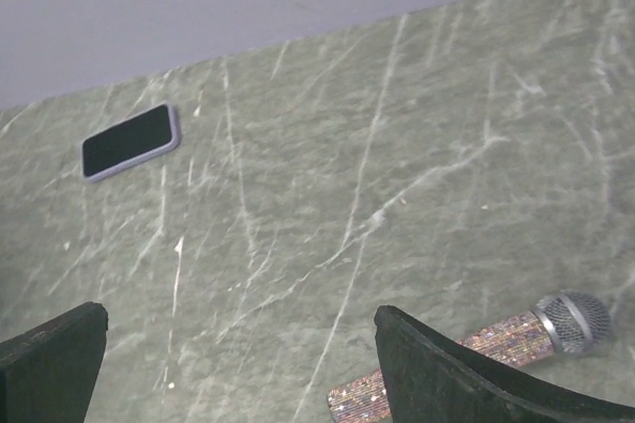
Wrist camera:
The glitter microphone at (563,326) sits 0.32 metres from the gripper's fingertips.
